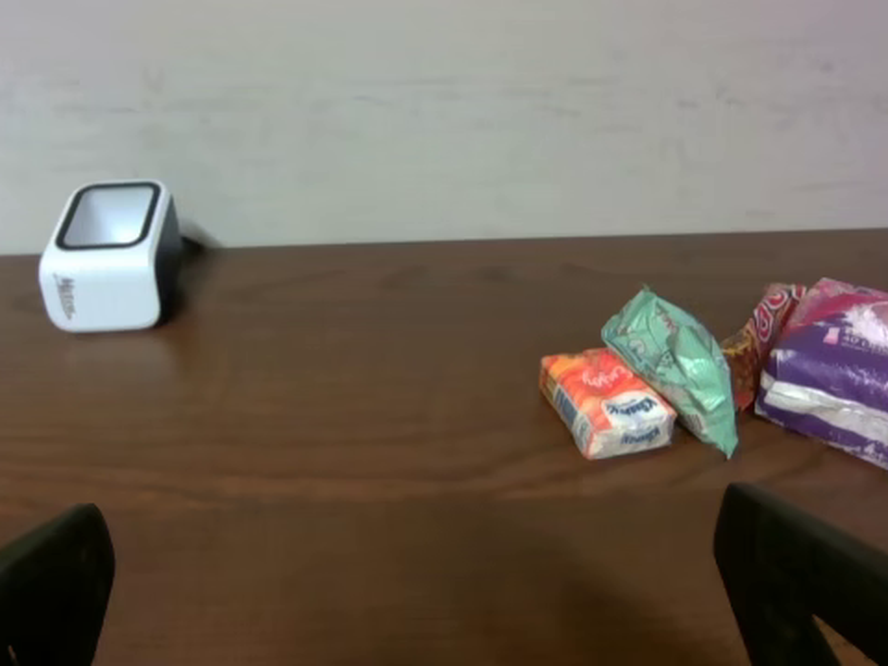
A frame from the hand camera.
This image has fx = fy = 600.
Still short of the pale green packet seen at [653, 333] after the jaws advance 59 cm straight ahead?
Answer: Nope.
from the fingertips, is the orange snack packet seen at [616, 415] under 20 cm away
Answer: Nope.
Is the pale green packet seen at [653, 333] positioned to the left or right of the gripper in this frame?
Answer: Right.
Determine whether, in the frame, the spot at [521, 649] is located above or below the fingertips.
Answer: Below.
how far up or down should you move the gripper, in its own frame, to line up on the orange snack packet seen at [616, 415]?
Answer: 11.4 cm down.
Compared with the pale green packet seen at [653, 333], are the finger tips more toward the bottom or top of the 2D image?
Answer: Bottom.
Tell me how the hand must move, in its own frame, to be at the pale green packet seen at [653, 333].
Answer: 15.8 cm right, 8.7 cm down, 27.0 cm forward.
